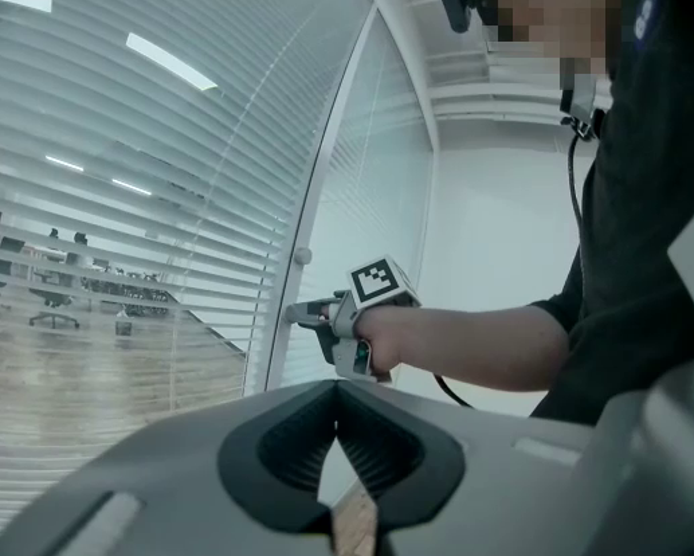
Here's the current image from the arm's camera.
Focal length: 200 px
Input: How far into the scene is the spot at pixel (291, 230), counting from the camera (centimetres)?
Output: 34.7
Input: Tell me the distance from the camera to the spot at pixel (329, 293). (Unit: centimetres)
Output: 46.8
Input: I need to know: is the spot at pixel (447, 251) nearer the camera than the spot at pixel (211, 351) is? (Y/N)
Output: N.
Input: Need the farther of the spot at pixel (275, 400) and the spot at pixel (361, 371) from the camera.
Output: spot at pixel (361, 371)
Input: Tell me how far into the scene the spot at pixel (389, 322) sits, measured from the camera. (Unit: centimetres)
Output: 23.2
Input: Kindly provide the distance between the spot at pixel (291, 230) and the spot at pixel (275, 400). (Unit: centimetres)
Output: 31.1
